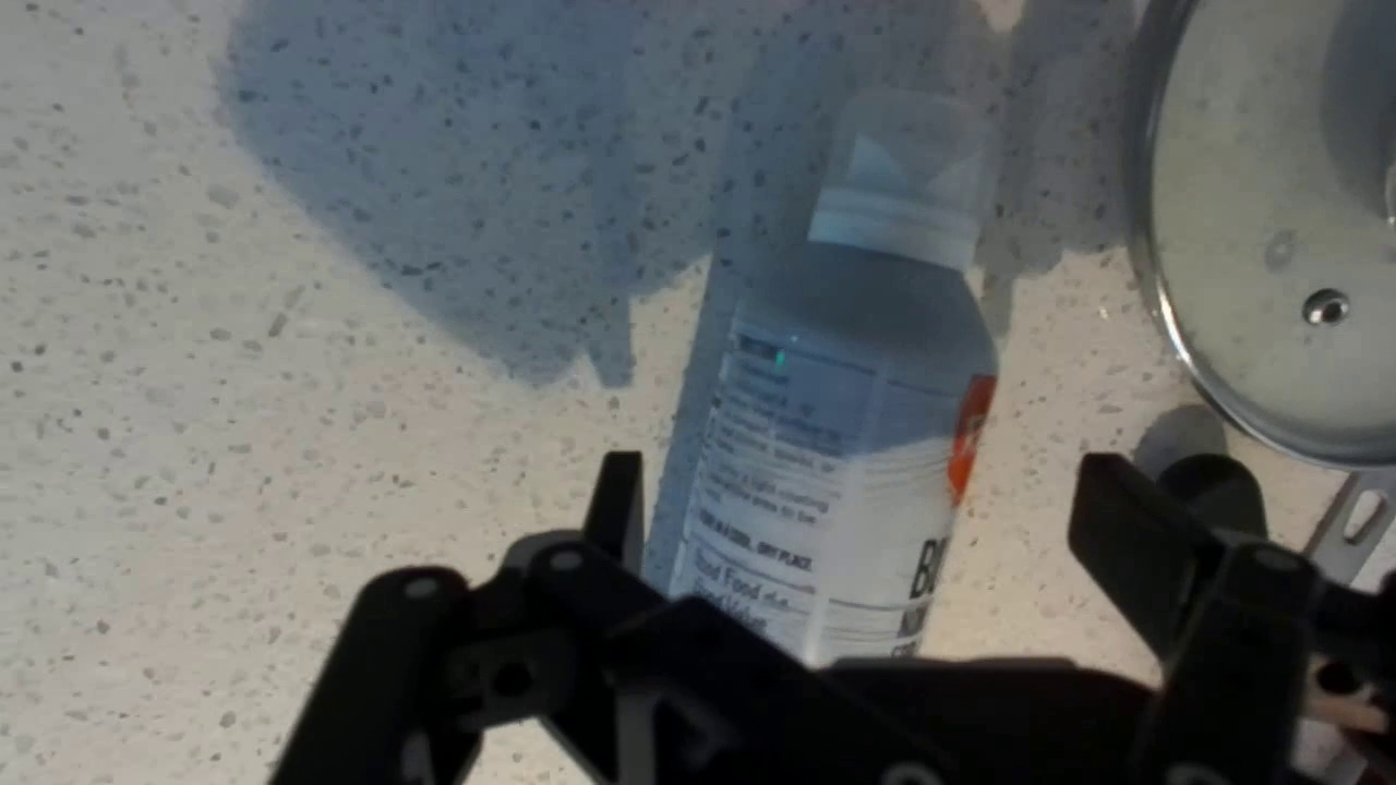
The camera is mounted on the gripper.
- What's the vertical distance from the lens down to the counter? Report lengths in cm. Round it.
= 19
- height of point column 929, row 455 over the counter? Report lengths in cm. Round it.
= 6
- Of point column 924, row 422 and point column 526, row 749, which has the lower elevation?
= point column 526, row 749
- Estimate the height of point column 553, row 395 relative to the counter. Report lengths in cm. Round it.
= 0
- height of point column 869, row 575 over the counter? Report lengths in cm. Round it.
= 6
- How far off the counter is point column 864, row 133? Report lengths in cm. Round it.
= 3
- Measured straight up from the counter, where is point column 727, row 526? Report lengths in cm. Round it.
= 5
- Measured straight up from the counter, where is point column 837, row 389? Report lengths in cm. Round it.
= 6
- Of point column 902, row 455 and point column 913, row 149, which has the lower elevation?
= point column 913, row 149
